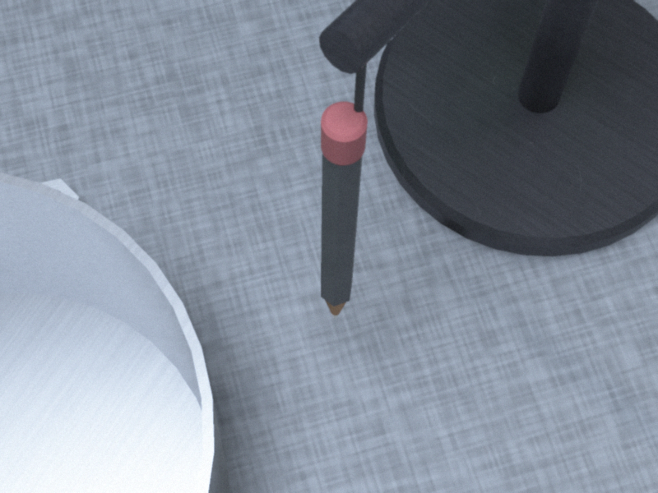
### Does the spot at (x=53, y=353) lie farther from the camera than the pencil at (x=340, y=199)?
yep

### From where this photo was taken, how far away is the spot at (x=127, y=346), in inches?
roughly 16.1 in

### Tell me the distance from the camera to the spot at (x=642, y=106). (in inches)
roughly 17.3 in

### the depth at the spot at (x=73, y=283), in inches?
roughly 15.6 in

### Checking: how far is the spot at (x=170, y=464) from my camera right now, in inches?
roughly 15.4 in

